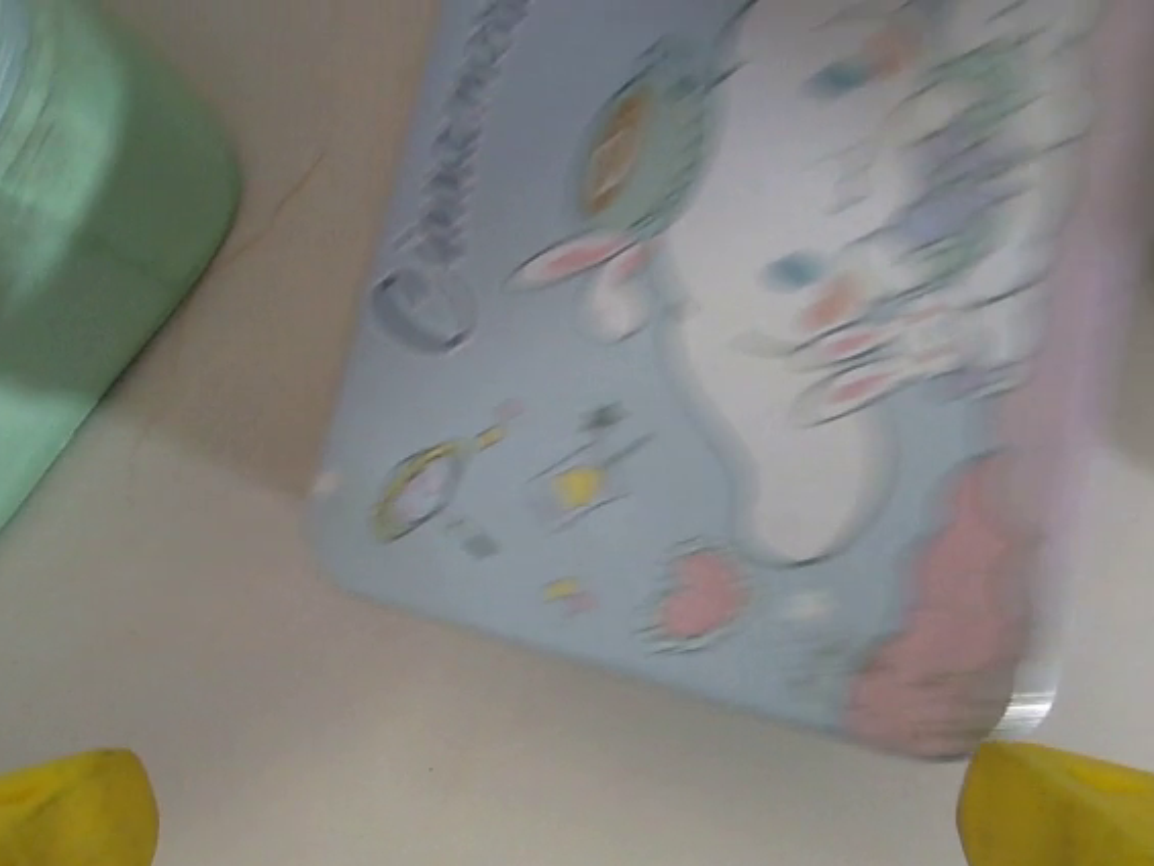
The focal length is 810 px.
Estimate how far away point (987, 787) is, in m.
0.088
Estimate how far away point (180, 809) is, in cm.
24.8
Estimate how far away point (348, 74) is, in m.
0.269
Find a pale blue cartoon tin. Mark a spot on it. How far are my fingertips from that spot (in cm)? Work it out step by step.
Where the fingertips would meet: pixel (553, 787), depth: about 9.4 cm
Pale blue cartoon tin: pixel (703, 368), depth: about 13.7 cm
Forward = object depth - fingertip depth = 13.7 - 9.4 = 4.3 cm
Right of the fingertips: about 2.6 cm
Down from the fingertips: about -5.5 cm
Distance = sqrt(forward^2 + right^2 + down^2) = sqrt(4.3^2 + 2.6^2 + (-5.5)^2) = 7.4 cm
